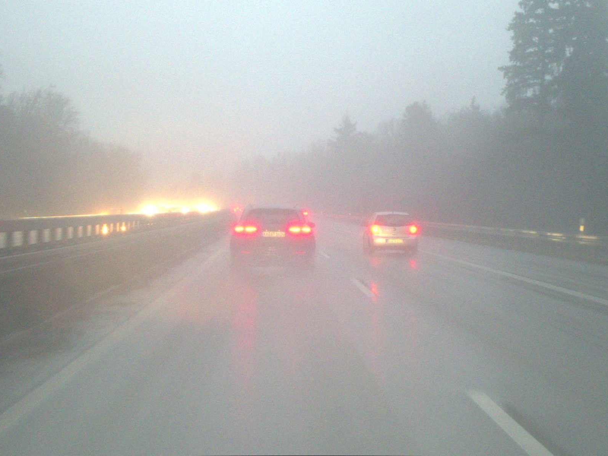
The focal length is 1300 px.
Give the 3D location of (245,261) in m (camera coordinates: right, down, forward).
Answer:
(-1.22, 0.68, 26.90)

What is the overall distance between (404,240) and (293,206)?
1466 cm

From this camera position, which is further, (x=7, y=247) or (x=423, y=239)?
(x=423, y=239)

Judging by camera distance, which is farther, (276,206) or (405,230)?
(405,230)

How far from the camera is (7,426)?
9.00m

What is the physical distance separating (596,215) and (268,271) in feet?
59.1

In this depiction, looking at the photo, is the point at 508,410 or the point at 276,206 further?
the point at 276,206

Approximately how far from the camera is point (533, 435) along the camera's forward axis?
883 cm

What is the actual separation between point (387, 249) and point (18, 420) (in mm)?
32711

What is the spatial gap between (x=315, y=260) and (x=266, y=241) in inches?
42.4

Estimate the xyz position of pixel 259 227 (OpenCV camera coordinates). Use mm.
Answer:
(-919, -7, 26996)

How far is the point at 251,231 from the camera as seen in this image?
89.0 feet

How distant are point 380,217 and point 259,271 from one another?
48.8ft

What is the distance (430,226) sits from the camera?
41.6 metres

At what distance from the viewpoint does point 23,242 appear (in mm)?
20559

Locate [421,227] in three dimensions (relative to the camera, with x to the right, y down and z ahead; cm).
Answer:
(373, 0, 4139)

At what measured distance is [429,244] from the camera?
136 feet

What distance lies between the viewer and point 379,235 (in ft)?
136

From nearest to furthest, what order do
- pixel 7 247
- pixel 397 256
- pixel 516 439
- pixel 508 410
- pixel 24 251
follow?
1. pixel 516 439
2. pixel 508 410
3. pixel 7 247
4. pixel 24 251
5. pixel 397 256

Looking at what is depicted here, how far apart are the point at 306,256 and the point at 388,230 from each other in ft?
48.3

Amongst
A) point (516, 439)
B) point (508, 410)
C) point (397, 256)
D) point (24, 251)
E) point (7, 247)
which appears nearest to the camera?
point (516, 439)

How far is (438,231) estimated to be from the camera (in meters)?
41.4

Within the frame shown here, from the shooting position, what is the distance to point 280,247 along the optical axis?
27.0 meters
